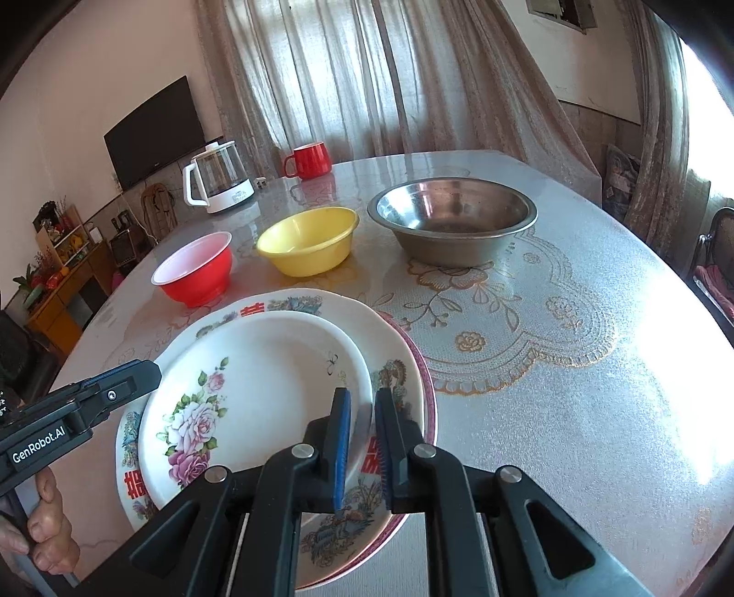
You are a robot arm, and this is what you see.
* **depth to the spot at pixel 424,535:** 108 millimeters
* **the spot at pixel 253,137 depth:** 1495 millimeters
* **distant one of the spot at pixel 153,144, the spot at pixel 437,375:** the spot at pixel 153,144
* **sensor-to-spot at pixel 230,117 distance:** 1370 millimeters
* **farther one between the spot at pixel 252,222 and the spot at pixel 311,331:** the spot at pixel 252,222
